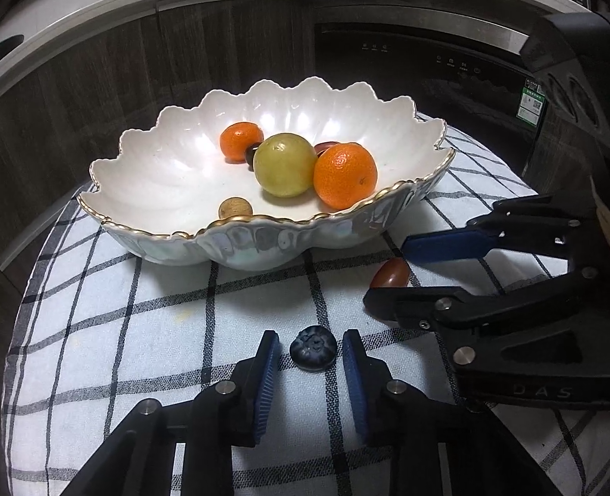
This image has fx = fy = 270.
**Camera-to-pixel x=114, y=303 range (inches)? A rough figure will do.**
6 inches

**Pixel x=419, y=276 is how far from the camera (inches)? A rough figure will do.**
6 inches

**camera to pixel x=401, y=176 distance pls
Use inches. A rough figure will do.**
8 inches

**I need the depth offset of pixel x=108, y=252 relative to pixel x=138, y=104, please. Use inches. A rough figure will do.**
-10 inches

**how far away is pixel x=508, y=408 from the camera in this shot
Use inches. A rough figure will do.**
3 inches

